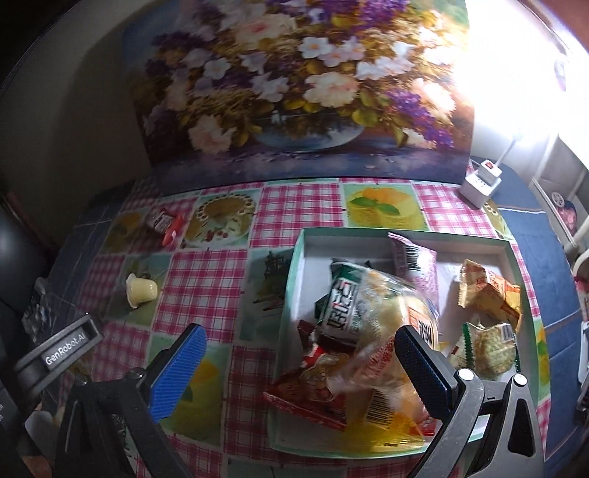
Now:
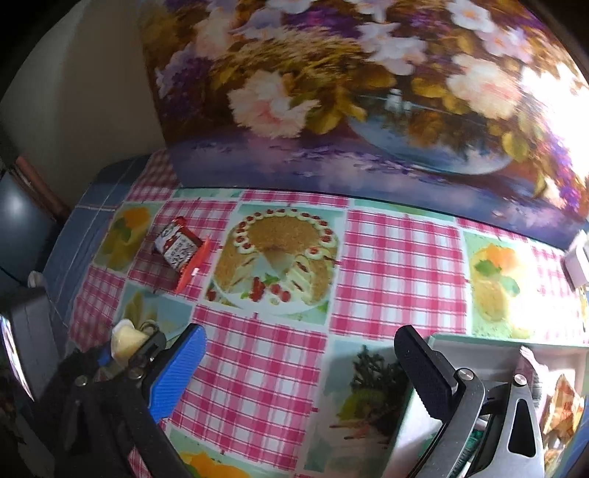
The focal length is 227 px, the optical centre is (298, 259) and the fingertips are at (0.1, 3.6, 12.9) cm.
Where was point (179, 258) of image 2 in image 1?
[164, 227]
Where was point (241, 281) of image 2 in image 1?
[200, 234]
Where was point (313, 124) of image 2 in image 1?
[235, 141]
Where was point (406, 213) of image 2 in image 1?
[300, 182]
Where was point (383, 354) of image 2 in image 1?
[282, 254]
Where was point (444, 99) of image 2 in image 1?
[304, 107]
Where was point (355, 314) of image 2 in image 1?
[264, 236]
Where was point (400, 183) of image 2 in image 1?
[292, 165]
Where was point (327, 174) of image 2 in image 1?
[248, 169]
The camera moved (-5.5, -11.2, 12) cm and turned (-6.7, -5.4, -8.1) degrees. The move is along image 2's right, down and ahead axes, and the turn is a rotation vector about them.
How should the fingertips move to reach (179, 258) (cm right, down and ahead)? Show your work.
Match in image 1: (164, 227)
Lens distortion: too large to triangulate
Estimated depth: about 19.2 cm
Right of the camera: about -11.1 cm
Down from the camera: about 0.0 cm
Offset = (right, down, depth) - fingertips = (-11.1, 0.0, 19.2) - (0.1, 3.6, 12.9) = (-11.2, -3.6, 6.3) cm
Is that point where the fingertips would close? no
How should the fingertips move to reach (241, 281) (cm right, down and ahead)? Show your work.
Match in image 1: (200, 234)
Lens distortion: small
Corrected for the turn = (200, 234) rotated by (6.7, 5.4, 8.1) degrees = (229, 196)
Disparity in y = 196 - 281 = -85 px
Pixels from centre = 196 - 259 = -63 px
Depth = (focal length * move down - pixels from centre * move ahead) / disparity = (227 * (-11.2) - (-63) * 12) / (-85) = (-2542.4 - (-756)) / (-85) = -1786.4 / (-85) = 21.0 cm
Right of the camera: about -5.4 cm
Down from the camera: about 2.1 cm
Offset = (right, down, depth) - fingertips = (-5.4, 2.1, 21.0) - (0.1, 3.6, 12.9) = (-5.5, -1.5, 8.1) cm
Is that point where the fingertips would close? no
